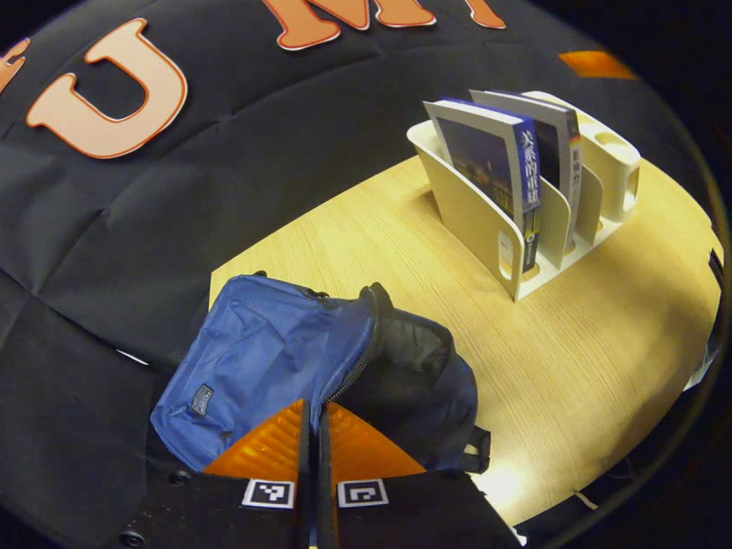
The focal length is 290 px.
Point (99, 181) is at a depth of 35 cm.
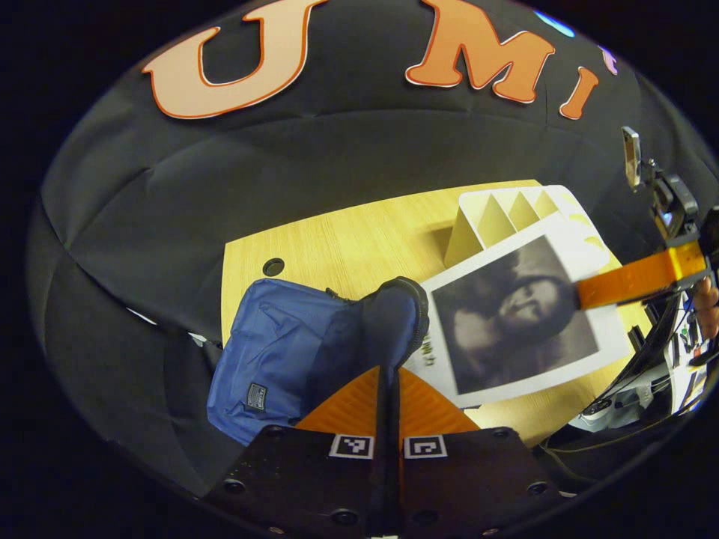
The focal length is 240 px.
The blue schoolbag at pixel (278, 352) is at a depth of 34 cm.
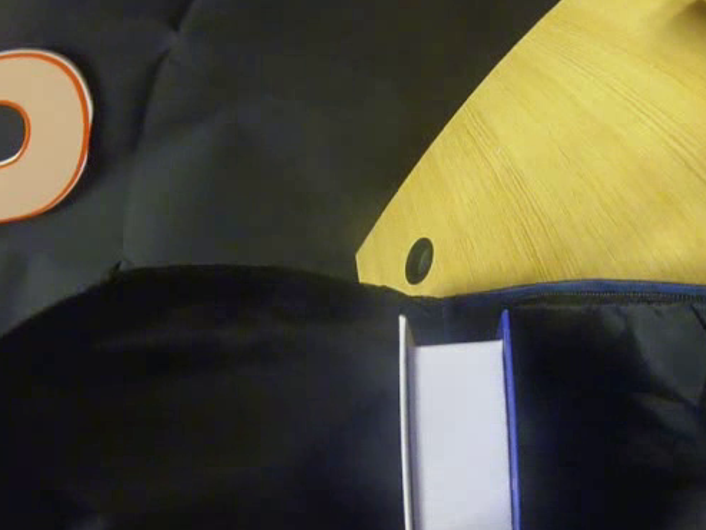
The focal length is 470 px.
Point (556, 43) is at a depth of 36 cm.
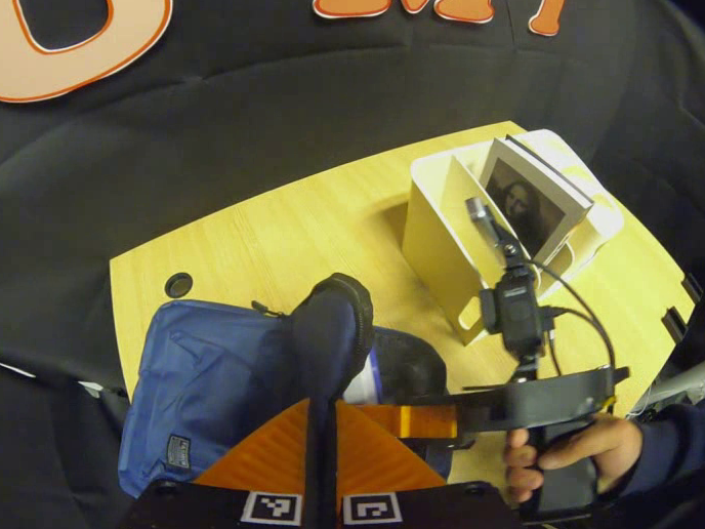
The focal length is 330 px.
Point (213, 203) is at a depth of 60 cm.
